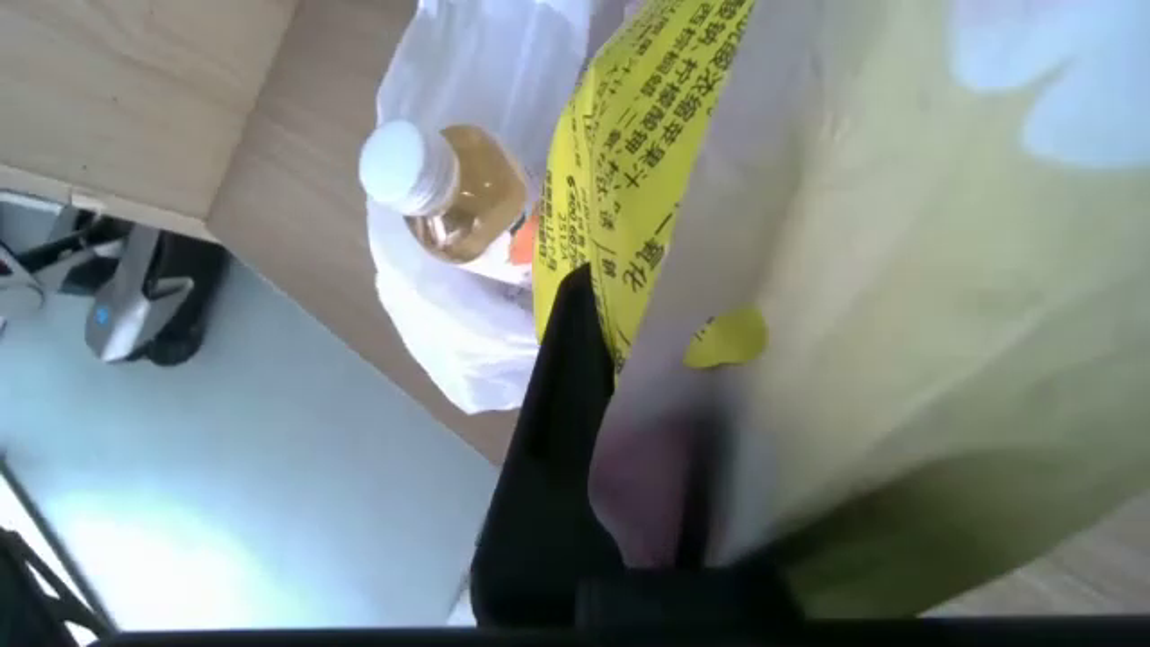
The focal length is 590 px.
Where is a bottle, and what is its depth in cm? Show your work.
Position in the image: (441, 177)
Endpoints: (360, 164), (527, 213)
Size in pixels = sqrt((527 - 360)^2 + (213 - 164)^2) = 174 px
Actual size: about 8.4 cm
Distance = focal length * actual size / size in pixels = 590 * 8.4 / 174 = 28.5 cm
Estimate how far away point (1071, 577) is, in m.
0.26
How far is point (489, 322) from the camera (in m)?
0.34
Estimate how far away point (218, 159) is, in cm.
58.6
